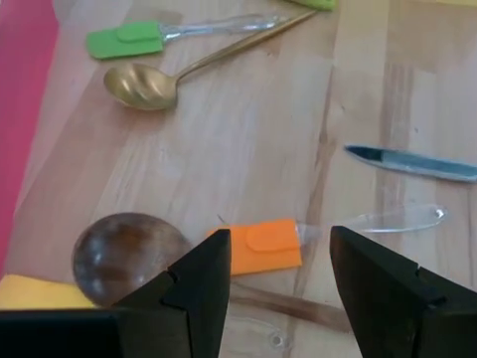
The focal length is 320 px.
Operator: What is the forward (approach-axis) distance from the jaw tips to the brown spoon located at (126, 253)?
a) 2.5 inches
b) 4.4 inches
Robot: a)
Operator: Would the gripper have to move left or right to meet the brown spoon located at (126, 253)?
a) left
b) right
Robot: a)
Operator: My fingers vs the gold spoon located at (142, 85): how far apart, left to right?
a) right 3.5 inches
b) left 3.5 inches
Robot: b)
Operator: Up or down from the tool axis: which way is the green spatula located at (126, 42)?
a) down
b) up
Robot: b)
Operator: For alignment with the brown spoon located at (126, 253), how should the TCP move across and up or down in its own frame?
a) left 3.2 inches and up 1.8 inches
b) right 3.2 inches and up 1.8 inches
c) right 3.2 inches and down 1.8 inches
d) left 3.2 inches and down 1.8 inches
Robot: d)
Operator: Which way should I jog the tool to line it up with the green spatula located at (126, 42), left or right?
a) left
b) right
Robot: a)
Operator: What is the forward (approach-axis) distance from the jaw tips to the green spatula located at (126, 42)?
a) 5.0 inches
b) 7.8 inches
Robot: b)
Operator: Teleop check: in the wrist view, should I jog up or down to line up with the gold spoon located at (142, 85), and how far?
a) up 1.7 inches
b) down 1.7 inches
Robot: a)
